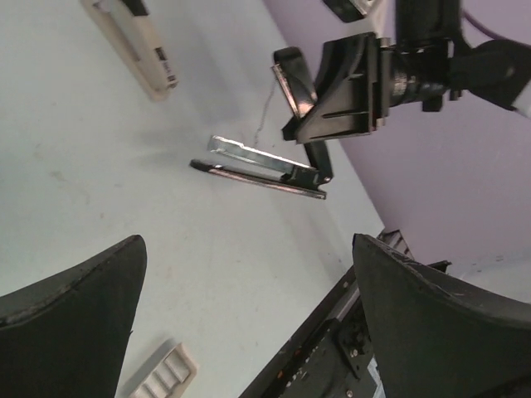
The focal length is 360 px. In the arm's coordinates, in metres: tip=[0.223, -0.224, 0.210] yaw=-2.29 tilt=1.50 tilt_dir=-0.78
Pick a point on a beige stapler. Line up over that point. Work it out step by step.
Beige stapler: pixel (119, 16)
Spot straight below the gripper: (70, 333)
Gap right in the picture: about -0.053 m (as if seen from straight overhead; perspective puts the point's pixel right of the landing spot)
Gap up in the picture: about 0.331 m
Picture right, in the arm's axes = (cos(yaw), sin(yaw)) = (cos(-2.29), sin(-2.29)) = (-0.659, -0.752)
Picture up, in the arm's axes = (-sin(yaw), cos(yaw)) = (0.752, -0.659)
Move = gap right * picture right + gap up * picture up = -0.053 * (-0.659, -0.752) + 0.331 * (0.752, -0.659) = (0.284, -0.178) m
New position = tip + move = (0.223, -0.224) + (0.284, -0.178) = (0.507, -0.402) m
Distance to move = sqrt(0.284^2 + (-0.178)^2) = 0.335 m
Already lined up (within 0.02 m)? 0.335 >= 0.02, so no
